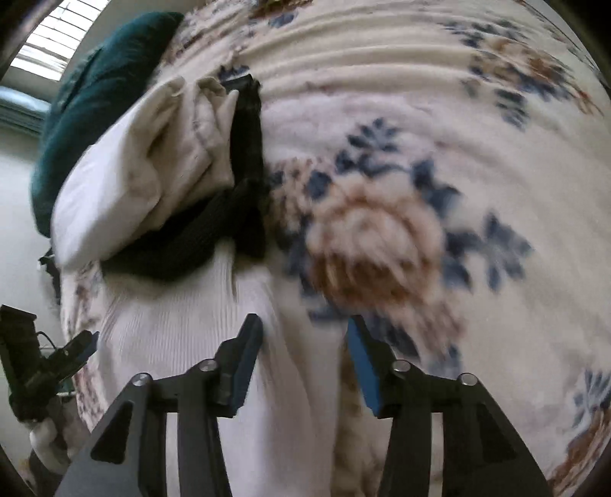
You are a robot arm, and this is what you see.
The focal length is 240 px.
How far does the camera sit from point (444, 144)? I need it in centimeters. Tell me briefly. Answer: From the lens, point (444, 144) is about 15.9 cm away.
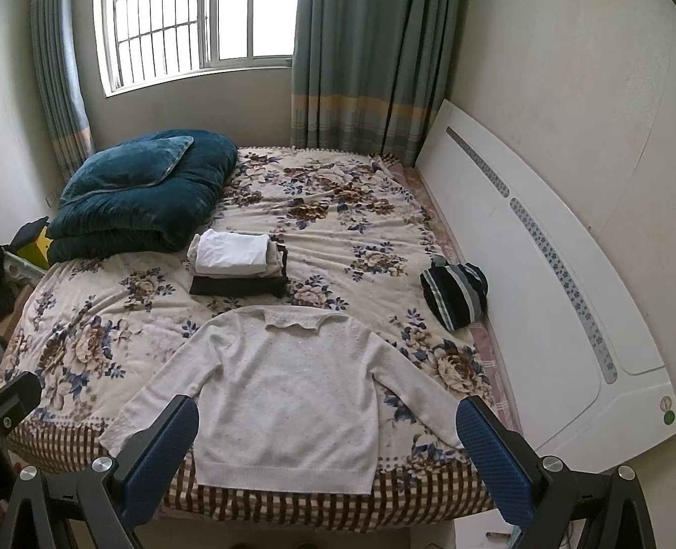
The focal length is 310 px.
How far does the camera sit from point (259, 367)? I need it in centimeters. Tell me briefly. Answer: From the lens, point (259, 367) is about 62.3 cm away.
